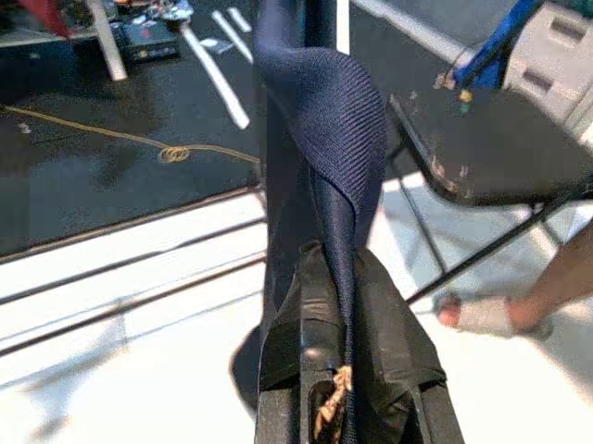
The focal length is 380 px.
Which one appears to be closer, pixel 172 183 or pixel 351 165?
pixel 351 165

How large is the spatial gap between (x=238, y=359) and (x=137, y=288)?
29.5 cm

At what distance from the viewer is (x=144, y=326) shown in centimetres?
78.7

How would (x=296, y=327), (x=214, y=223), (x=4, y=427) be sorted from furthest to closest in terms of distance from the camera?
(x=214, y=223), (x=4, y=427), (x=296, y=327)

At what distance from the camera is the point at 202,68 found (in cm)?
151.5

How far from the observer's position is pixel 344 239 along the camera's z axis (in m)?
0.082

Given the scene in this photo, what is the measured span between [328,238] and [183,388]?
0.734m

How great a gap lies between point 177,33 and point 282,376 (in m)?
1.937

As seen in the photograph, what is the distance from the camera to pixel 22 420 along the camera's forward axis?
64.9 centimetres

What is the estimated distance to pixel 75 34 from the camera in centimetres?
118.1

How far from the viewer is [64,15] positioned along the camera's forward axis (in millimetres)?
1125

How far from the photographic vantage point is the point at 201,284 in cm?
85.8

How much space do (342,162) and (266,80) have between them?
48 mm

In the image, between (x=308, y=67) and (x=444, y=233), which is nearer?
(x=308, y=67)

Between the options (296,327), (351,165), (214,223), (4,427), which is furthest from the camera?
(214,223)

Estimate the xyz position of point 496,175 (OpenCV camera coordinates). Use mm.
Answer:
(327, -73, 617)

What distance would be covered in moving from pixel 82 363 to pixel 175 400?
20.6 centimetres

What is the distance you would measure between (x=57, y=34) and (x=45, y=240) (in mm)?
656

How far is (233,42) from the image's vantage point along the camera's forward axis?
167.9 cm

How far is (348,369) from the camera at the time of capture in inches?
2.56

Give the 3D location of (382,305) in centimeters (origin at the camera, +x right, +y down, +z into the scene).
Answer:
(1.6, 1.7, 7.3)

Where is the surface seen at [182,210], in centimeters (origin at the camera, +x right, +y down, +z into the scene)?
(-32.2, -2.4, 103.5)

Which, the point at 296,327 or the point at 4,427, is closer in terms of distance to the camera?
the point at 296,327
